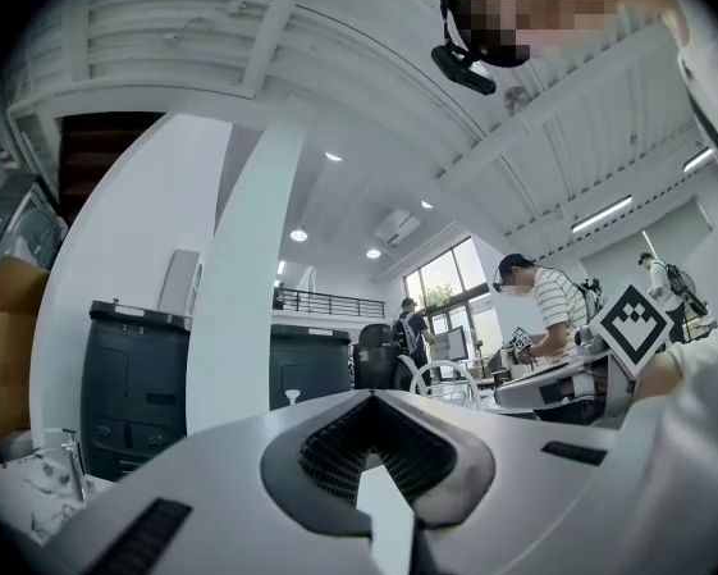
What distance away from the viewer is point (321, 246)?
288.50 inches

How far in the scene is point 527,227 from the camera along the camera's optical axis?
2468 millimetres

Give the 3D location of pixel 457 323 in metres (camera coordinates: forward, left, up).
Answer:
(5.646, -3.146, -1.148)

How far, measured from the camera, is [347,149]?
1.343 metres

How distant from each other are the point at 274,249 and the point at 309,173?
5347mm

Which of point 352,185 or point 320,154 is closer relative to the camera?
point 320,154

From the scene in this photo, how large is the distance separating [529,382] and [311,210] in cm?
667.0

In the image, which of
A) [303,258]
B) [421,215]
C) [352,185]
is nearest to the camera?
[352,185]

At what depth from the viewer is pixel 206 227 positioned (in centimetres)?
245.5

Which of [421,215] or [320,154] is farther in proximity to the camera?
[421,215]

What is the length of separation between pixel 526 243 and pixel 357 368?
13.075 feet

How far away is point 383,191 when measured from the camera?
5.167m

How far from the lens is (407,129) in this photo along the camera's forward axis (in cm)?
140.9

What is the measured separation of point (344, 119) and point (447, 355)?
3.085m

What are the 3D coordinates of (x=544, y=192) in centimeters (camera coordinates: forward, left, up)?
(184.1, -253.2, 135.9)

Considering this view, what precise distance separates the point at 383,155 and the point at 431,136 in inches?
20.27

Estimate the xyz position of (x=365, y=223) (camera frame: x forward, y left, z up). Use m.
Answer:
(6.528, -0.203, 2.224)

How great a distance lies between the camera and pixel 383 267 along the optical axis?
835.6 cm

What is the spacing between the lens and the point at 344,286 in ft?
25.301

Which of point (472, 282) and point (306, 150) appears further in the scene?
point (472, 282)

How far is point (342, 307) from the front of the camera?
291.47 inches

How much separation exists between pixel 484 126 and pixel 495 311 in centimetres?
458.9

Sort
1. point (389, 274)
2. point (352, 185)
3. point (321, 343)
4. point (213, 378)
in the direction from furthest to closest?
point (389, 274)
point (352, 185)
point (321, 343)
point (213, 378)
